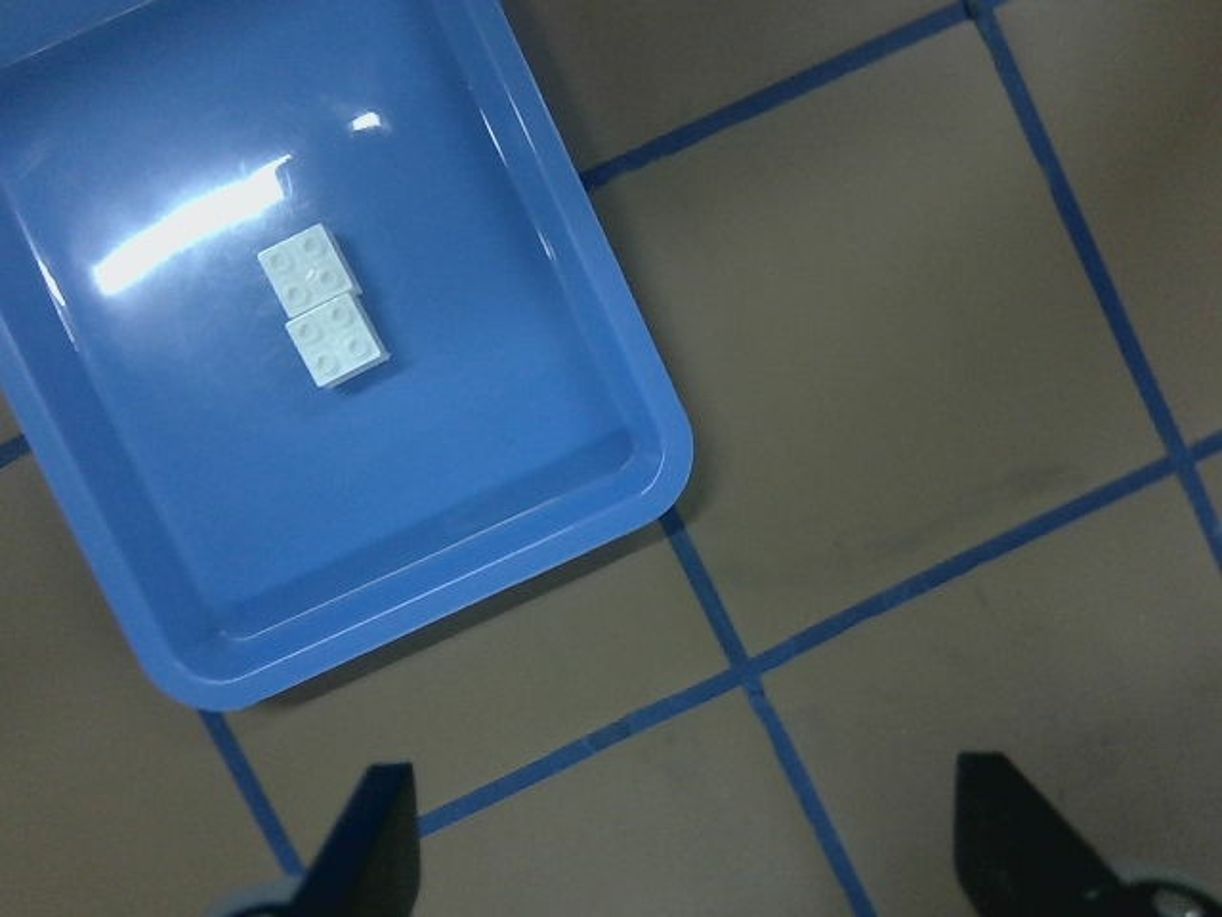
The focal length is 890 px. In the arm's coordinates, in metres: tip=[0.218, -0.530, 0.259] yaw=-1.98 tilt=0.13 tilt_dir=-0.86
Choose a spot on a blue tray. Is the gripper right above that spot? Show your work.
Blue tray: at (273, 524)
Spot straight below the gripper: (611, 585)
Error right in the image ≈ -0.158 m
Error up in the image ≈ 0.034 m
Image right, in the arm's axes = (cos(yaw), sin(yaw)) = (cos(-1.98), sin(-1.98)) = (-0.398, -0.917)
Image up, in the arm's axes = (-sin(yaw), cos(yaw)) = (0.917, -0.398)
Move = error right * image right + error up * image up = -0.158 * (-0.398, -0.917) + 0.034 * (0.917, -0.398) = (0.094, 0.131) m
New position = tip + move = (0.218, -0.530) + (0.094, 0.131) = (0.312, -0.399) m
Length of the move = sqrt(0.094^2 + 0.131^2) = 0.161 m
Lined up (within 0.02 m)? 0.161 >= 0.02, so no
